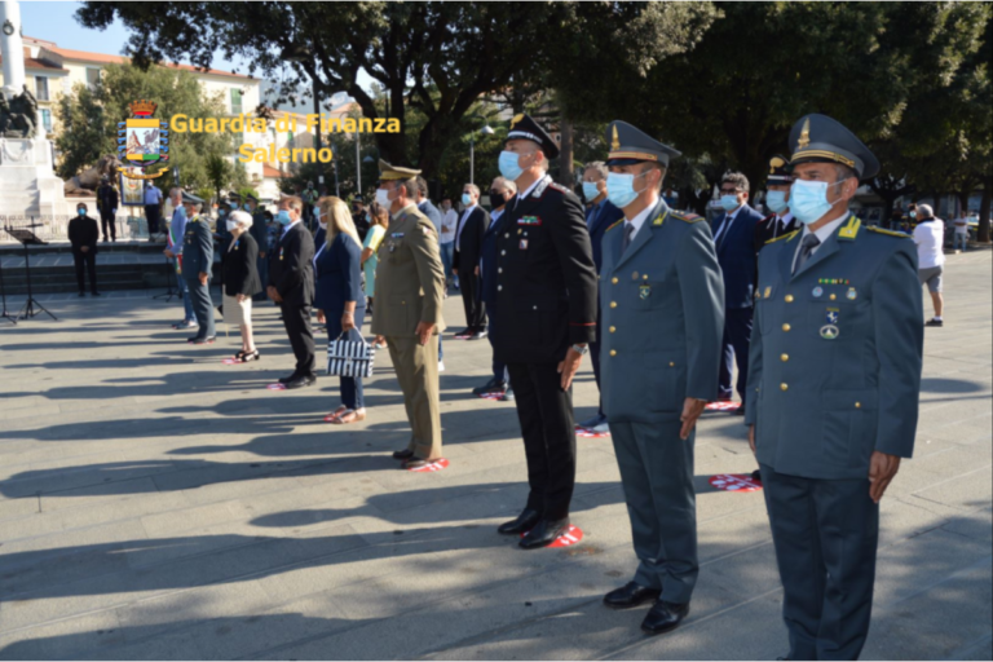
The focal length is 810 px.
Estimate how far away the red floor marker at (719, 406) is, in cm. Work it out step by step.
Edge pixels: (705, 406), (739, 405)
Real size across the line of sight ≈ 32.6 cm
Size in pixels = sqrt((739 - 705)^2 + (406 - 405)^2) = 34 px
Depth = focal length * real size / size in pixels = 810 * 32.6 / 34 = 776.6 cm
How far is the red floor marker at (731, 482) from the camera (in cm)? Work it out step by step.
Edge pixels: (708, 483), (761, 483)
Real size across the line of sight ≈ 36.2 cm
Size in pixels = 761 - 708 = 53 px
Depth = focal length * real size / size in pixels = 810 * 36.2 / 53 = 553.2 cm
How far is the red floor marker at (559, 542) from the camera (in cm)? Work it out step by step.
Edge pixels: (521, 537), (577, 527)
Real size across the line of sight ≈ 33.1 cm
Size in pixels = sqrt((577 - 521)^2 + (537 - 527)^2) = 57 px
Depth = focal length * real size / size in pixels = 810 * 33.1 / 57 = 470.4 cm
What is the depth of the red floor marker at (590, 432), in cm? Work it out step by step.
Edge pixels: (575, 432), (610, 433)
Real size across the line of sight ≈ 29.5 cm
Size in pixels = sqrt((610 - 575)^2 + (433 - 432)^2) = 35 px
Depth = focal length * real size / size in pixels = 810 * 29.5 / 35 = 682.7 cm
